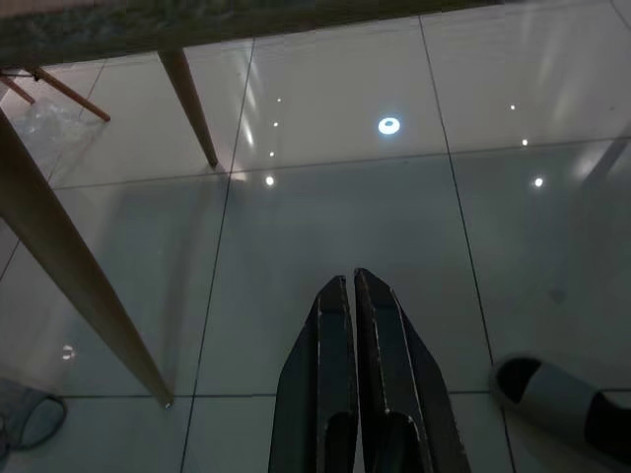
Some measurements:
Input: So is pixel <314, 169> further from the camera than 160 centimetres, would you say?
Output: no
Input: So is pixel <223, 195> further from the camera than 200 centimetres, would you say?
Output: no
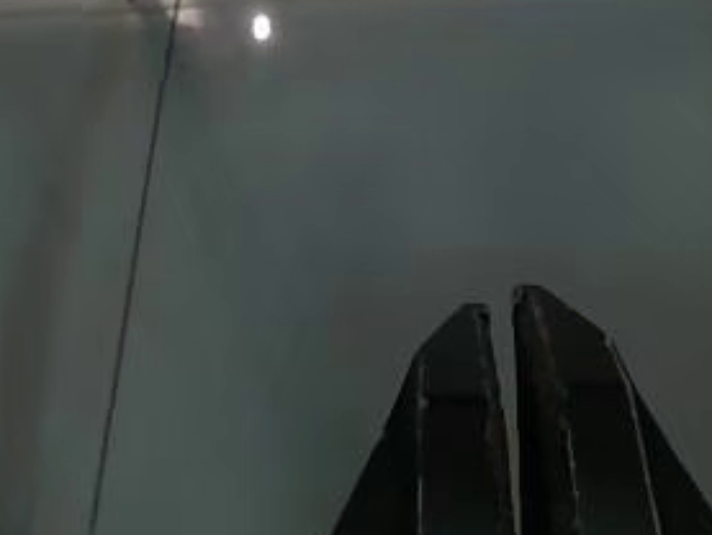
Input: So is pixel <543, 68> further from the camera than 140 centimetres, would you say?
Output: no
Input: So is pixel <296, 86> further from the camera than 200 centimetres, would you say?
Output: no
